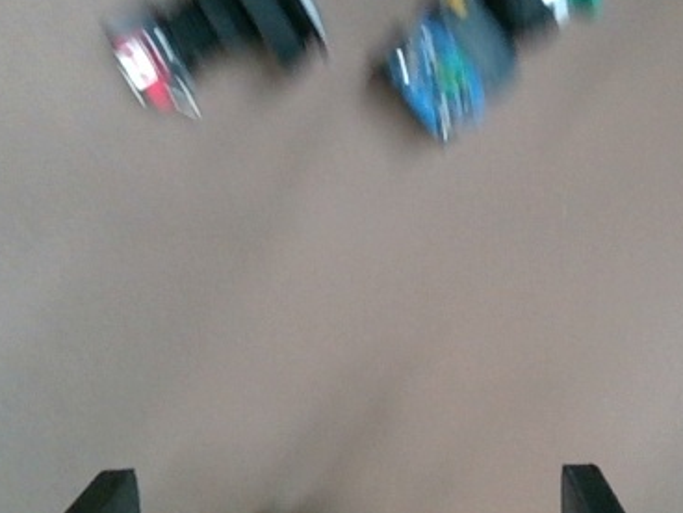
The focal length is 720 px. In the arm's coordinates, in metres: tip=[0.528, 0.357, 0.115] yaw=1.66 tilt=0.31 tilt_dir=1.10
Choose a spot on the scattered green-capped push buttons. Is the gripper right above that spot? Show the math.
Scattered green-capped push buttons: pixel (498, 39)
Going straight down, the gripper lands at: (285, 289)
Error right in the image ≈ 0.073 m
Error up in the image ≈ 0.093 m
Image right, in the arm's axes = (cos(yaw), sin(yaw)) = (cos(1.66), sin(1.66)) = (-0.089, 0.996)
Image up, in the arm's axes = (-sin(yaw), cos(yaw)) = (-0.996, -0.089)
Move = error right · image right + error up · image up = 0.073 · (-0.089, 0.996) + 0.093 · (-0.996, -0.089) = (-0.099, 0.064) m
Goal = tip + move = (0.528, 0.357) + (-0.099, 0.064) = (0.429, 0.421) m
Length of the move = √((-0.099)² + 0.064²) = 0.118 m
Lined up (within 0.02 m)? 0.118 ≥ 0.02, so no
